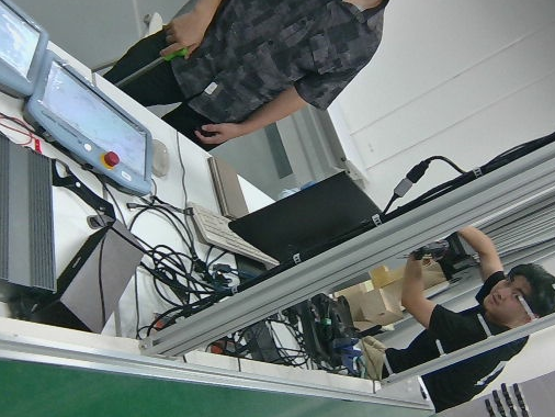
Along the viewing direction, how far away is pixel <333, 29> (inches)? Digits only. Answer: 57.8
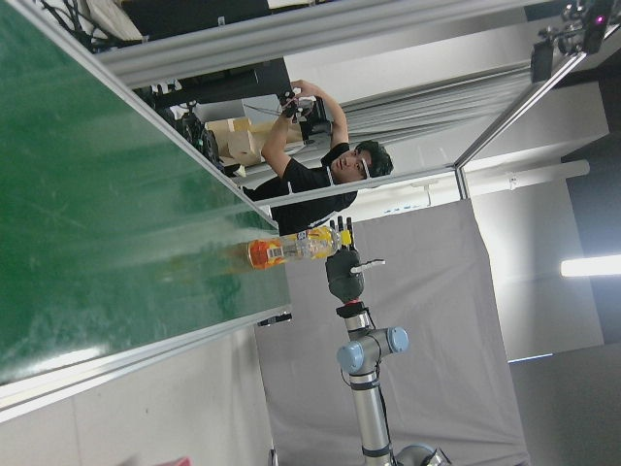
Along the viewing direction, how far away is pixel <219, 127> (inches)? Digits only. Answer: 75.8
